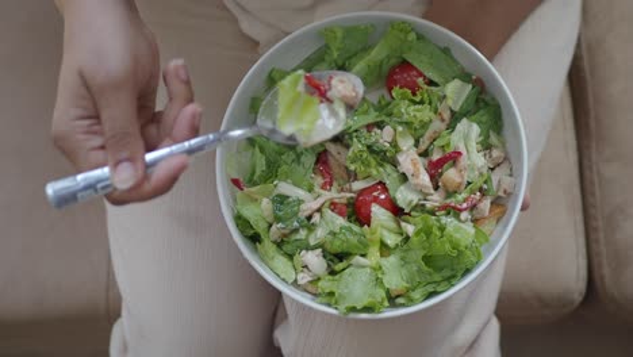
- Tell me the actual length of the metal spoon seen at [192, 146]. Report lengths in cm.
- ~18.8cm
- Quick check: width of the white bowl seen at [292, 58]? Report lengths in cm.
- ~20.0cm
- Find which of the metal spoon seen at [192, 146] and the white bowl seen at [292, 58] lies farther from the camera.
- the white bowl
